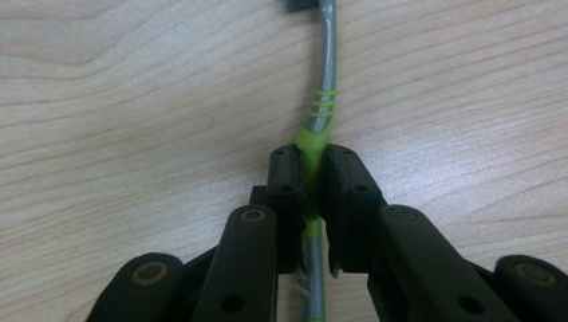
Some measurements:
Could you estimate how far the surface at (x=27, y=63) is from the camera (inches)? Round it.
4
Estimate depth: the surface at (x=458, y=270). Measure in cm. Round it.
6
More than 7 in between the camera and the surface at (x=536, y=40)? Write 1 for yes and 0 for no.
0
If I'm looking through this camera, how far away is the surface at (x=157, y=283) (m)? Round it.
0.06
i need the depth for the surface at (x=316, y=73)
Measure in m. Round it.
0.11
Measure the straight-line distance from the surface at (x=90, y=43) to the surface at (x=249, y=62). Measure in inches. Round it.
2
